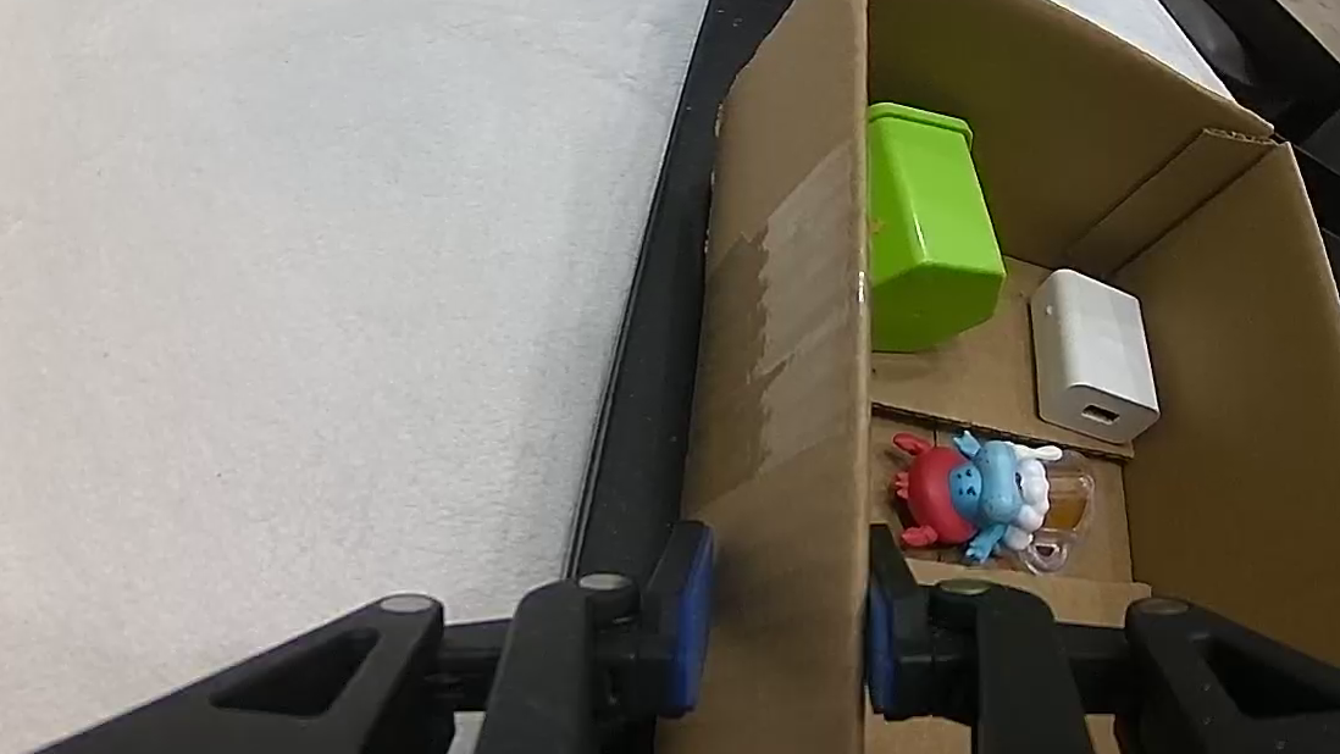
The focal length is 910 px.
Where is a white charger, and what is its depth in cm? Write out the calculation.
Location: (1096, 345)
Edge pixels: (1088, 278), (1100, 442)
Span in pixels = sqrt((1100 - 1088)^2 + (442 - 278)^2) = 164 px
True span: about 5.1 cm
Depth = focal length * true span / span in pixels = 910 * 5.1 / 164 = 28.3 cm
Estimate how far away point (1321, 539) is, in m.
0.198
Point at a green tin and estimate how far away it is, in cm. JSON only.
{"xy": [925, 236], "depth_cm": 21.7}
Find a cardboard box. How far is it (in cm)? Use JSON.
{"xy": [1224, 370], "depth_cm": 24.4}
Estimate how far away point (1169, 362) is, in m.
0.267
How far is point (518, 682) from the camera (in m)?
0.077
